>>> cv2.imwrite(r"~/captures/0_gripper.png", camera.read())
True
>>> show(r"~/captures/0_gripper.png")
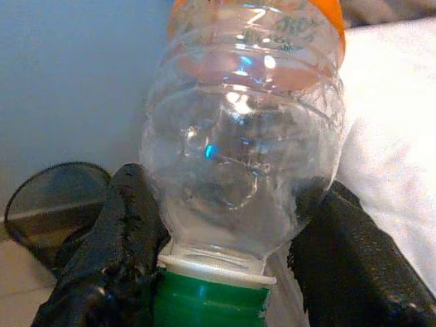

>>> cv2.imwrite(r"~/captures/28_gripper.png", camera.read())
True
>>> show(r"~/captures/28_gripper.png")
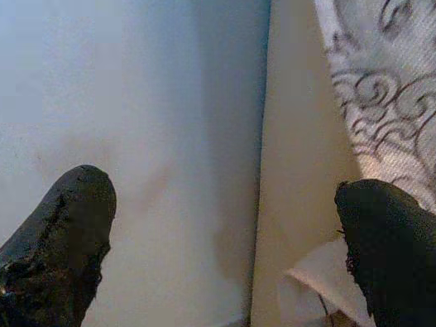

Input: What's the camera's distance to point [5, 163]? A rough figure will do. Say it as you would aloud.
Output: Twenty-nine centimetres
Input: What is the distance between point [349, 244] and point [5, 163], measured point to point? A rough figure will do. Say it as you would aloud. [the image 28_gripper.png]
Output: Thirty centimetres
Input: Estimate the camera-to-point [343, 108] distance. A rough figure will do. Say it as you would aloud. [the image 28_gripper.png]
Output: Sixteen centimetres
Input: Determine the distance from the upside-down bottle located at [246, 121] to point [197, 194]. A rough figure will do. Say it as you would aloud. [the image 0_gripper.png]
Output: Two centimetres
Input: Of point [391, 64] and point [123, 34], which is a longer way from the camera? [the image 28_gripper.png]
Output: Point [123, 34]
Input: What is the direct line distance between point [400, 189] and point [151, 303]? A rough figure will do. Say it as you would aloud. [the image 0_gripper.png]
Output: Twenty-nine centimetres
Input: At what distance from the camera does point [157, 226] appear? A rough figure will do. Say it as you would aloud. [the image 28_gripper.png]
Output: Forty-two centimetres
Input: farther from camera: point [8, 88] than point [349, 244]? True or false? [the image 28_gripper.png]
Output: True
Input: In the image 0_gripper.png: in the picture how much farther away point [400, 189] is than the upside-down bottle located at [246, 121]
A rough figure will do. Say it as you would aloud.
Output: Twenty-three centimetres
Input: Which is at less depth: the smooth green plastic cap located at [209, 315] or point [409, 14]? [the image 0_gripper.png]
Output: The smooth green plastic cap located at [209, 315]
